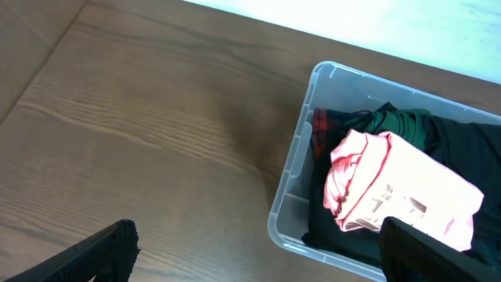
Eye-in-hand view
forward reach from the fingertips to the container at x=291, y=176: 22.2 cm
the container at x=291, y=176 left or right of hand: right
